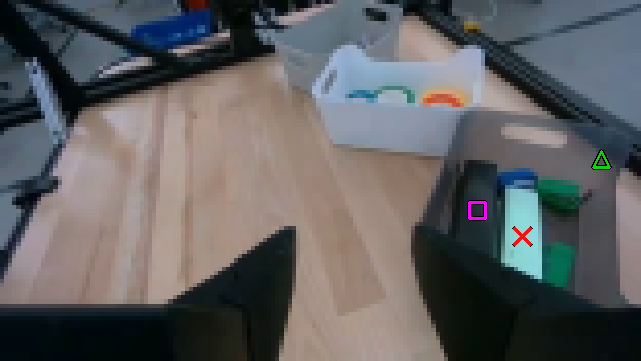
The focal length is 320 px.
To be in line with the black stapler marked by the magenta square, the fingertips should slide 12.7 cm to the right.
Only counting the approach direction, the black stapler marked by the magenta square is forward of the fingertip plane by 16.3 cm.
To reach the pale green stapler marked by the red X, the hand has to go right.
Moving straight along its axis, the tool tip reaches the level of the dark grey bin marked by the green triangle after 18.5 cm.
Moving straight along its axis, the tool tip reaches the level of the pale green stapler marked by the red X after 13.3 cm.
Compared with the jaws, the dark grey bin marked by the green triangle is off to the right.
